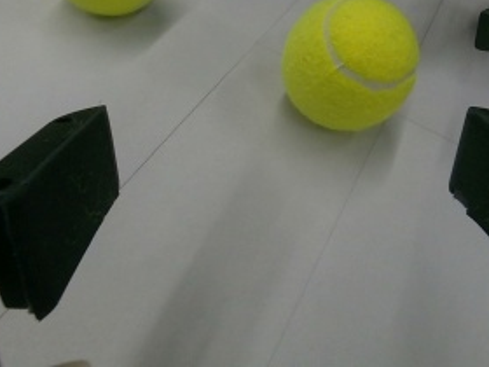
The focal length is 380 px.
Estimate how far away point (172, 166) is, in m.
0.181
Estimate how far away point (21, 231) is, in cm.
6.2
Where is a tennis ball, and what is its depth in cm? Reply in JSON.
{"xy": [351, 51], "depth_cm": 16.2}
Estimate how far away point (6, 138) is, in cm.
17.4
